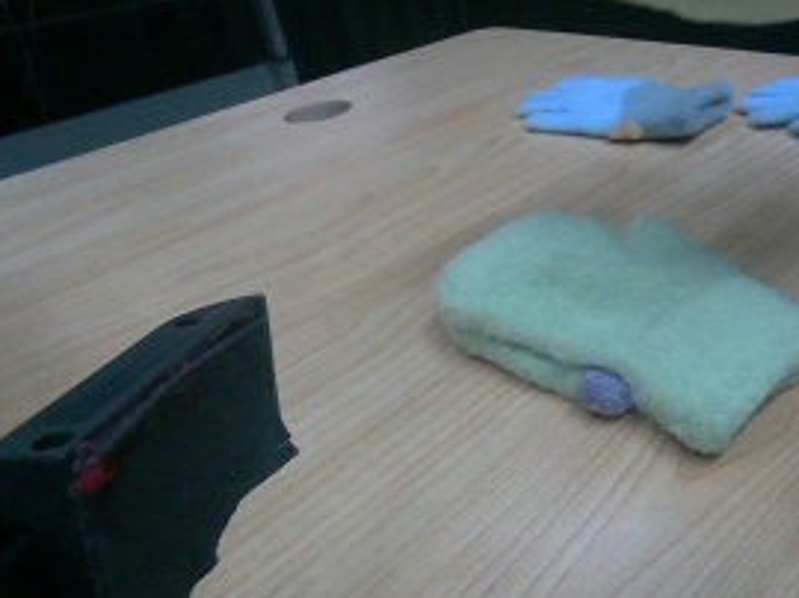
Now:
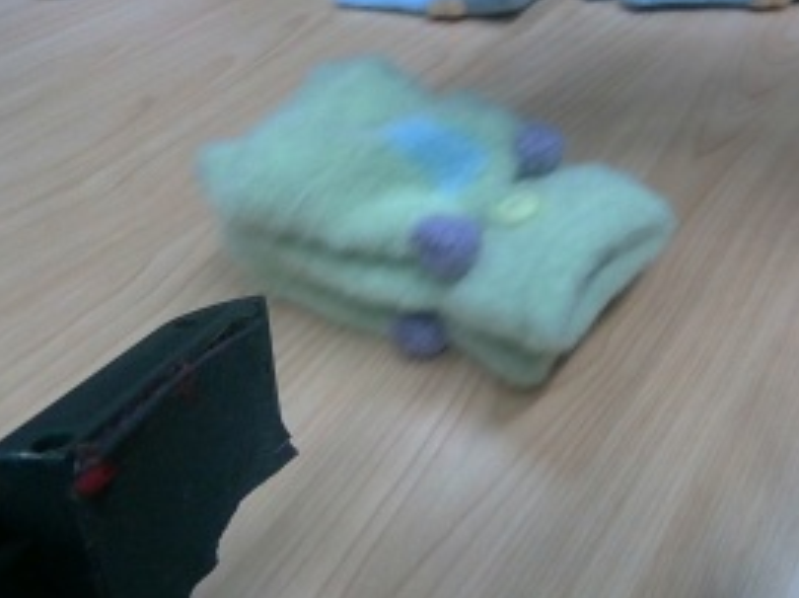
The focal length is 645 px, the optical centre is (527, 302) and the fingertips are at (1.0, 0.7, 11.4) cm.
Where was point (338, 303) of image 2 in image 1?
[530, 361]
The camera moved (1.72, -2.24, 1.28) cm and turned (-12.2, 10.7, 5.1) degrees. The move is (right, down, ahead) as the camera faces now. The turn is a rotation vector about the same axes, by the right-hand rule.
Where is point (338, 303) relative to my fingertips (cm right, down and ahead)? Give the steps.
Same point in image 1: (530, 361)
Lens distortion: small
Without the rotation = (530, 361) rotated by (12.2, -10.7, -5.1) degrees = (407, 228)
Parallax in y = 228 - 303 = -75 px
Pixels from centre = 228 - 302 = -74 px
Depth = (focal length * move down - pixels from centre * move ahead) / parallax = (645 * (-2.24) - (-74) * 1.28) / (-75) = (-1444.8 - (-94.72)) / (-75) = -1350.08 / (-75) = 18.0 cm
Right of the camera = (x - centre x) * depth / focal length = (338 - 527) * 18.0 / 645 = -5.3 cm
Down from the camera = (y - centre y) * depth / focal length = (303 - 302) * 18.0 / 645 = 0.0 cm
Offset = (right, down, depth) - fingertips = (-5.3, 0.0, 18.0) - (1.0, 0.7, 11.4) = (-6.3, -0.7, 6.6) cm
Between the fingers? no
